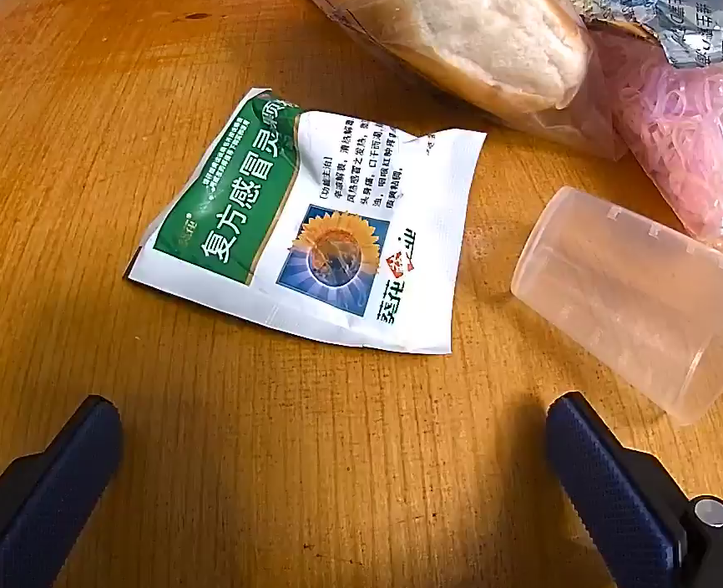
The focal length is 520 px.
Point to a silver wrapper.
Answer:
(700,15)

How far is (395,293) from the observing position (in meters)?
0.132

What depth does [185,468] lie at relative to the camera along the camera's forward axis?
10.9 cm

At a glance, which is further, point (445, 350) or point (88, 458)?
point (445, 350)

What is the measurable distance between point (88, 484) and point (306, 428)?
0.051m

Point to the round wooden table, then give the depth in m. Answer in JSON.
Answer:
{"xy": [183, 7], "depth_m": 0.199}

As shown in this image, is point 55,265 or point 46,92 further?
point 46,92

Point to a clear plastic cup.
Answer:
(642, 303)

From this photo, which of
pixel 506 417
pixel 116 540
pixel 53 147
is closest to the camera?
pixel 116 540

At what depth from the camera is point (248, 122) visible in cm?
14.4

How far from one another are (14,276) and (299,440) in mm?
95

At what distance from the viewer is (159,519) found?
0.103 metres

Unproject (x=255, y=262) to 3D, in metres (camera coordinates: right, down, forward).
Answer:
(-0.027, -0.008, 0.131)

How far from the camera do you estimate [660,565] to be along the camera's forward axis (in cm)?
6.2

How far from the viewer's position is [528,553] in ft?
0.340

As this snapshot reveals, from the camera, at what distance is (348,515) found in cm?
10.6

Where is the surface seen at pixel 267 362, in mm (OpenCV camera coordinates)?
(-23, 17, 124)

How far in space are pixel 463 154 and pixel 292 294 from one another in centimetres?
6.3

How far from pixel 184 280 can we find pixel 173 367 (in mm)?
23

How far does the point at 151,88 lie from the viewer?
0.546 ft
